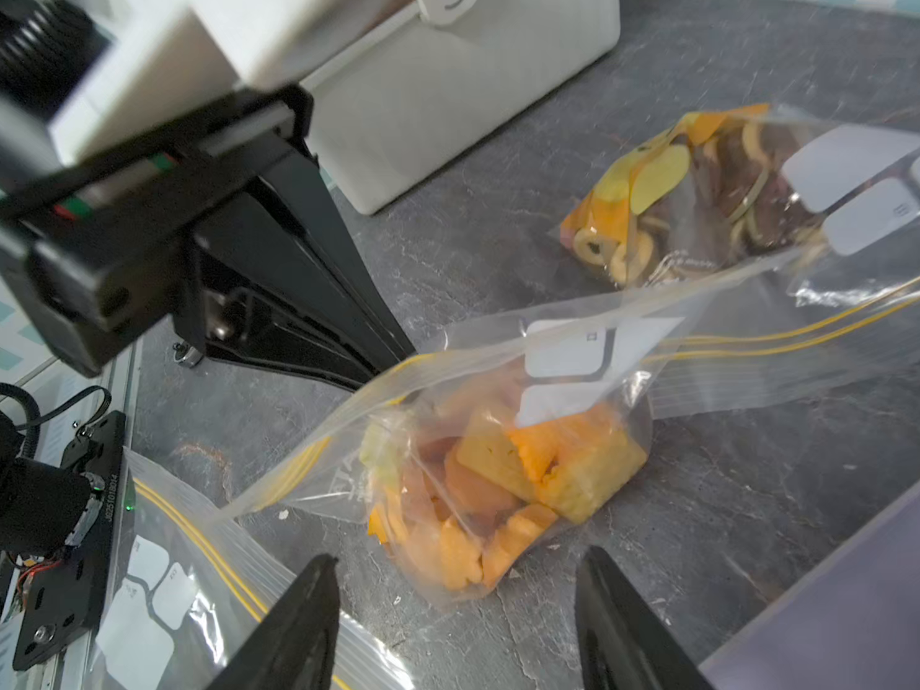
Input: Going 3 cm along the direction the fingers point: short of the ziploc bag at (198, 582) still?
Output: Yes
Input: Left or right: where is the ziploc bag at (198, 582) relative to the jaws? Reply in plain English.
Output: Aligning the TCP with the ziploc bag at (198, 582) requires a shift to the left.
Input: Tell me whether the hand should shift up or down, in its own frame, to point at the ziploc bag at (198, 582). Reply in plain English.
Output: In the end effector's frame, pointing straight at the ziploc bag at (198, 582) requires the gripper to move down.
